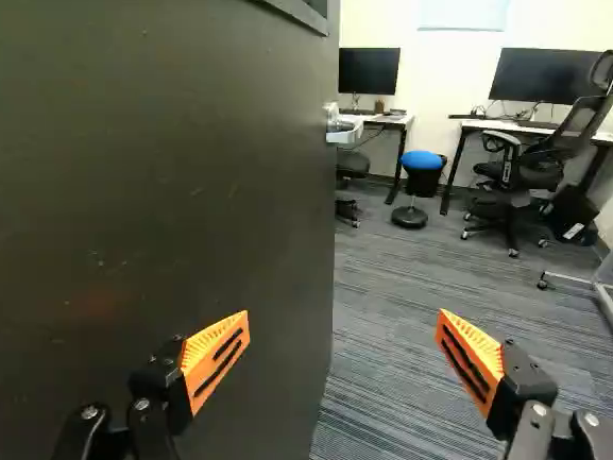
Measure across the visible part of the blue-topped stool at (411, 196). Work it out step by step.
True size: about 62.3 cm
Opposite edges: (402, 226), (426, 151)
Size in pixels = sqrt((426 - 402)^2 + (226 - 151)^2) = 79 px
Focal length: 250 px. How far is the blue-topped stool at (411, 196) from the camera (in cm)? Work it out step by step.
Distance = focal length * true size / size in pixels = 250 * 62.3 / 79 = 197.2 cm
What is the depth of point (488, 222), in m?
2.306
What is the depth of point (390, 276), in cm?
170.0
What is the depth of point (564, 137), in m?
1.490
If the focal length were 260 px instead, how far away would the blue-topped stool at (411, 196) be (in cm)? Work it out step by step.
Distance = focal length * true size / size in pixels = 260 * 62.3 / 79 = 205.0 cm
